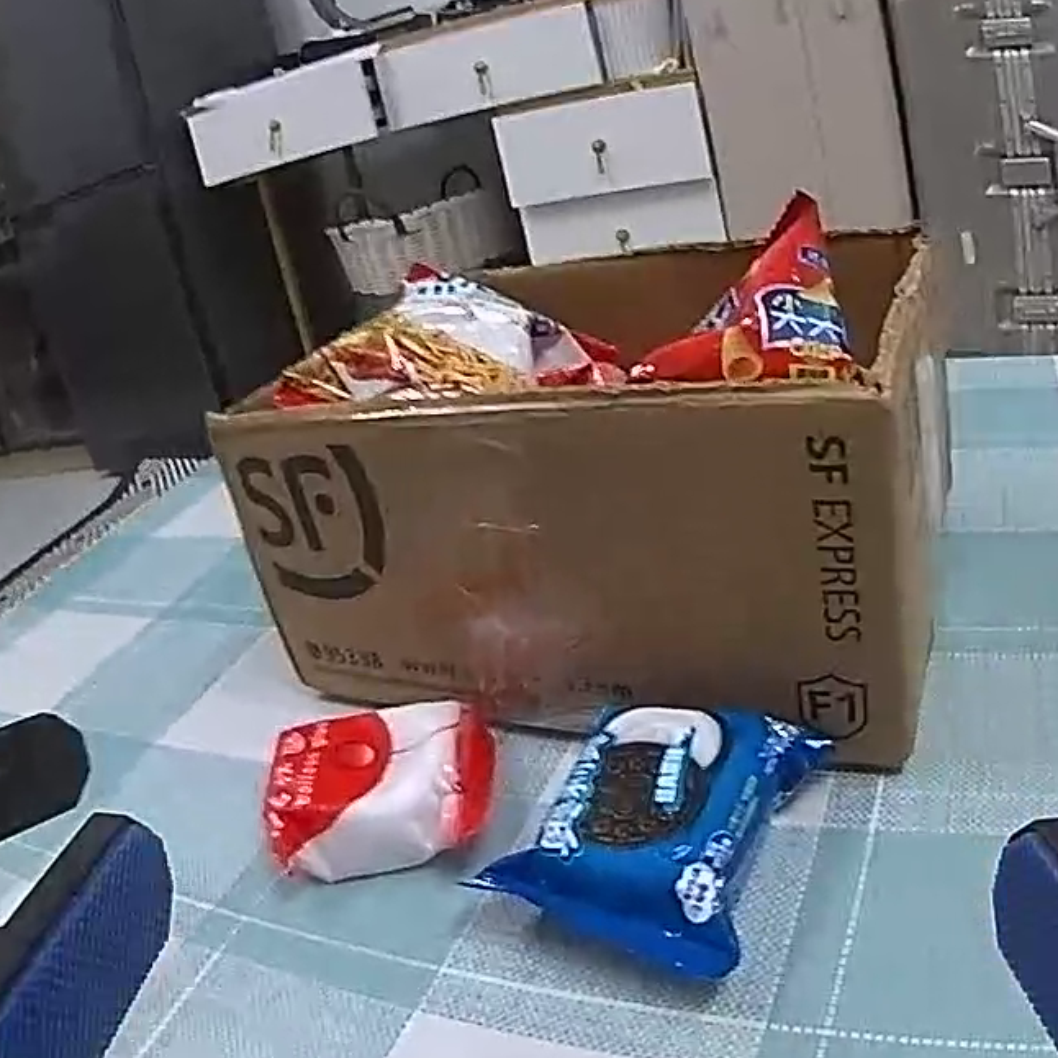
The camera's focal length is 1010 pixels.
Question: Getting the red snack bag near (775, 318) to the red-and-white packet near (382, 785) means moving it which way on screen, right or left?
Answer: Left.

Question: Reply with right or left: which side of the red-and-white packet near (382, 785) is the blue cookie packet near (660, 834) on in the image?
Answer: Right.

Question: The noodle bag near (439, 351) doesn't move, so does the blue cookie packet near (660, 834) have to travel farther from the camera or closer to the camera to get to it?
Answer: Farther.

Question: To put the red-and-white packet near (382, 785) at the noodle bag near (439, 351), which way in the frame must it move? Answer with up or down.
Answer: Up.

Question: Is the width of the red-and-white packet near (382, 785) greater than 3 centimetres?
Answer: Yes.

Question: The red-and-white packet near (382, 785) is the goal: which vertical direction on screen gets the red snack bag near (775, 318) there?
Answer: Down.

